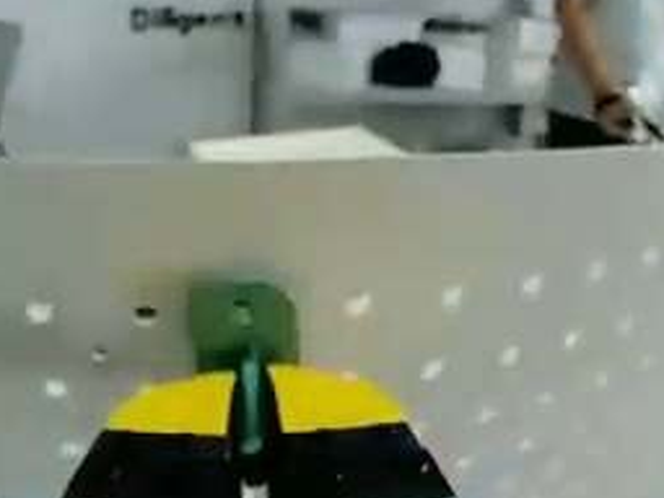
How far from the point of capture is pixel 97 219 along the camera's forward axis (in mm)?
113

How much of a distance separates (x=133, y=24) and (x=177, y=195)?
248.3 cm

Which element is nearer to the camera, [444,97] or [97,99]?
[444,97]

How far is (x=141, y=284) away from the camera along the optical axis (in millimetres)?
124

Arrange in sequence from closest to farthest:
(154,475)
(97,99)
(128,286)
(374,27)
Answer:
(154,475) < (128,286) < (374,27) < (97,99)

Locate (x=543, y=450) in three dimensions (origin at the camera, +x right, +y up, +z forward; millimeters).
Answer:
(87, -85, 205)

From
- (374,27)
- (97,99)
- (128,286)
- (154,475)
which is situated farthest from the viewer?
(97,99)

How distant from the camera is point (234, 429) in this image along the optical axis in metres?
0.101

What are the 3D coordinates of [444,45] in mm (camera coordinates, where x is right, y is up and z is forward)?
(526, 880, 2317)

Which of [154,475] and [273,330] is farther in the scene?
[273,330]

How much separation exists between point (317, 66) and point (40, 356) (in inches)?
85.20

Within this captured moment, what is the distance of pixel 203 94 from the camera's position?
2476 mm

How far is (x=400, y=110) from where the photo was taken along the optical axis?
2.591m

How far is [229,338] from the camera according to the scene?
12.6cm

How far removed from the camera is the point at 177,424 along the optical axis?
3.69 inches

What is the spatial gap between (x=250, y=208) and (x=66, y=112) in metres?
2.594

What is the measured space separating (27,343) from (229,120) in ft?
8.406

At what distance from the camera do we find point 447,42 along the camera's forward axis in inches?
92.93

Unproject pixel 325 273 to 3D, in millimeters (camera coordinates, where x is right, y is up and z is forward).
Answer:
(-1, -6, 133)

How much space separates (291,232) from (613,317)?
122 millimetres

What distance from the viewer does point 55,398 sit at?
136mm

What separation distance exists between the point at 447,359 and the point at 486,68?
8.395 feet

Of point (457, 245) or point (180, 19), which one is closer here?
point (457, 245)
